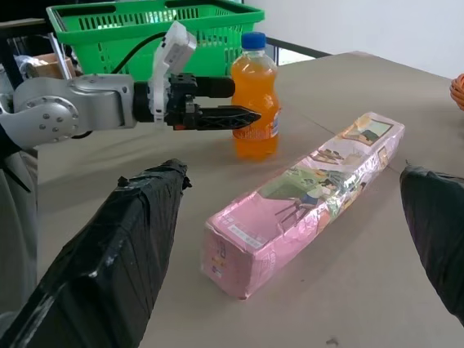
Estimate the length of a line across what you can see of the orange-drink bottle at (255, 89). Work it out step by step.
True span ≈ 14.7 cm
Edges: (254, 32), (257, 159)
Span in the image = √((257 - 254)² + (159 - 32)²) = 127 px
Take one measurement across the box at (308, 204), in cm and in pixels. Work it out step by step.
True span ≈ 5.6 cm
Edges: (282, 174), (326, 225)
Span in the image = √((326 - 282)² + (225 - 174)²) = 67 px
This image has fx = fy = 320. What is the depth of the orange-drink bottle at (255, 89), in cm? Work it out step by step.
Distance = focal length · true span / span in the image = 320 · 14.7 / 127 = 37.0 cm
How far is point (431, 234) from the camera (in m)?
0.081
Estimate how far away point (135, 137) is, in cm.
44.5
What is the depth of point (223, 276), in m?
0.233
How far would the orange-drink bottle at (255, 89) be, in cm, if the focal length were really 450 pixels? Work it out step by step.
Distance = focal length · true span / span in the image = 450 · 14.7 / 127 = 52.1 cm
